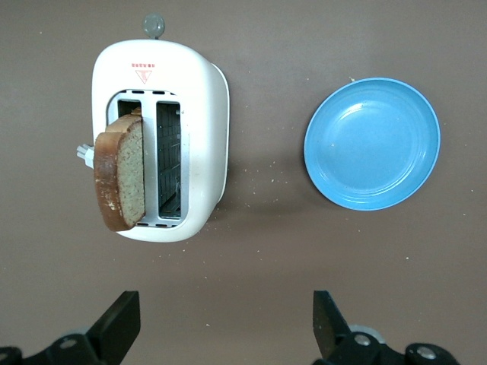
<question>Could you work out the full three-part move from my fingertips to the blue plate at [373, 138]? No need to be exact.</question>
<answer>Right by 21 cm / up by 11 cm / forward by 30 cm.</answer>
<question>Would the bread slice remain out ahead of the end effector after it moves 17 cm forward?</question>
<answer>No.</answer>
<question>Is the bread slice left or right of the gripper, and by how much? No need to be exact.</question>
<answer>Left by 10 cm.</answer>
